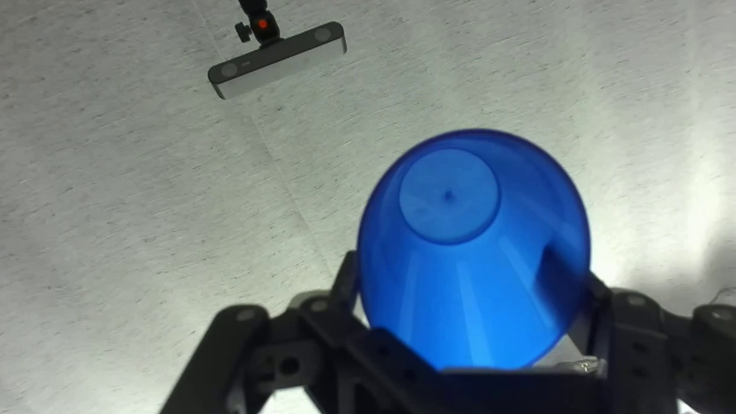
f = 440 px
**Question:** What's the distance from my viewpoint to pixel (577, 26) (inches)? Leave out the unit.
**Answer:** 38.2

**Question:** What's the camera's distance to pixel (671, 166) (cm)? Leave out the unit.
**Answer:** 115.1

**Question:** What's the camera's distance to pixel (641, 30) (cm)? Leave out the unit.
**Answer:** 99.8

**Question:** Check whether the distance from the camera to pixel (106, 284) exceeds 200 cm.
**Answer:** no

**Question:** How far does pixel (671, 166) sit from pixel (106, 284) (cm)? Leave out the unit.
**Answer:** 143.0

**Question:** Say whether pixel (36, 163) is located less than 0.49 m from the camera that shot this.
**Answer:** no

